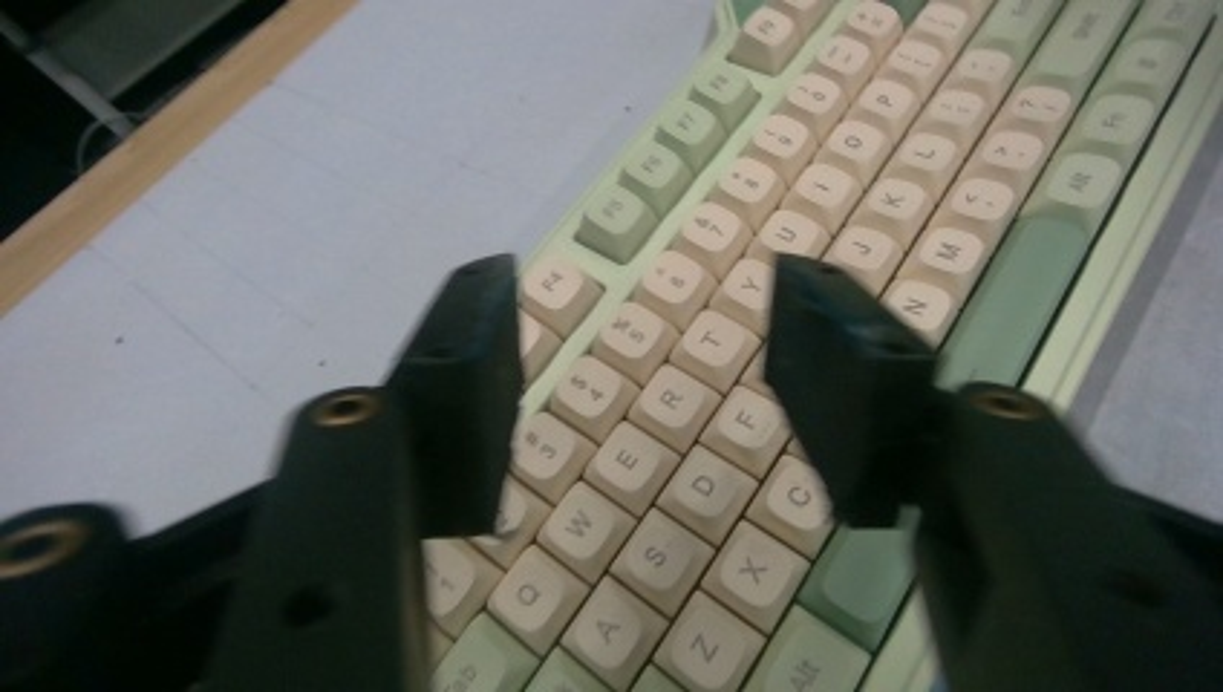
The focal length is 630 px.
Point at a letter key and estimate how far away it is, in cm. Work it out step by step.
Position in the image: (679, 419)
Edge pixels: (656, 433), (693, 378)
Span in the image = sqrt((693 - 656)^2 + (433 - 378)^2) = 66 px
Actual span: about 1.7 cm
Distance from the camera = focal length * actual span / span in the image = 630 * 1.7 / 66 = 16.2 cm
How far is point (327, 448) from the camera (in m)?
0.070
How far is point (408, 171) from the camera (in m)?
0.270
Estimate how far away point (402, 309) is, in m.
0.232
